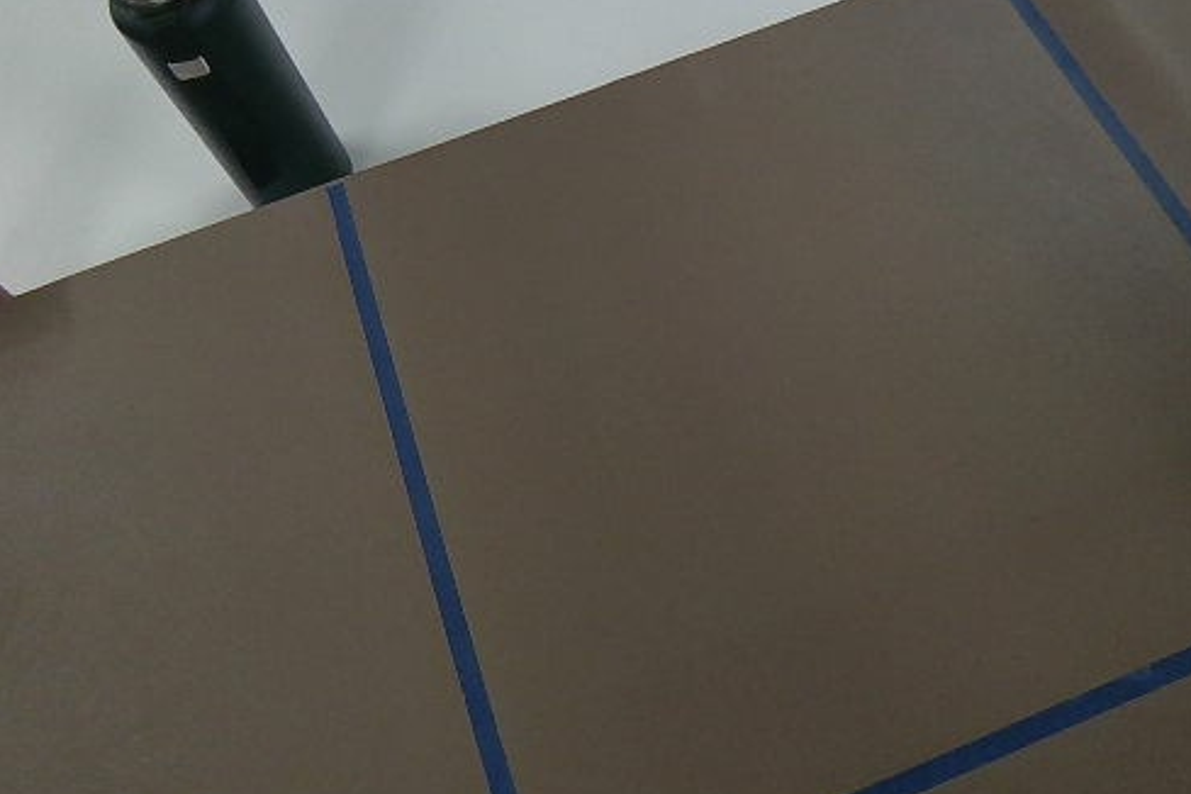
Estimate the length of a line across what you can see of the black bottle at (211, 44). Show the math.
True span ≈ 6.5 cm
Endpoints: (161, 82), (258, 9)
Span in pixels = √((258 − 161)² + (82 − 9)²) = 121 px
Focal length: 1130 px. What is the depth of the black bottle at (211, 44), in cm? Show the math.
Depth = focal length × true span ÷ span in pixels = 1130 × 6.5 ÷ 121 = 60.7 cm
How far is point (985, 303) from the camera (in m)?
0.560
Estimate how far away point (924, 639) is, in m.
0.486
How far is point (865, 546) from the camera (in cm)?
50.7
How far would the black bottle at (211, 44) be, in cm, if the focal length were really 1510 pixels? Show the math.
Depth = focal length × true span ÷ span in pixels = 1510 × 6.5 ÷ 121 = 81.1 cm
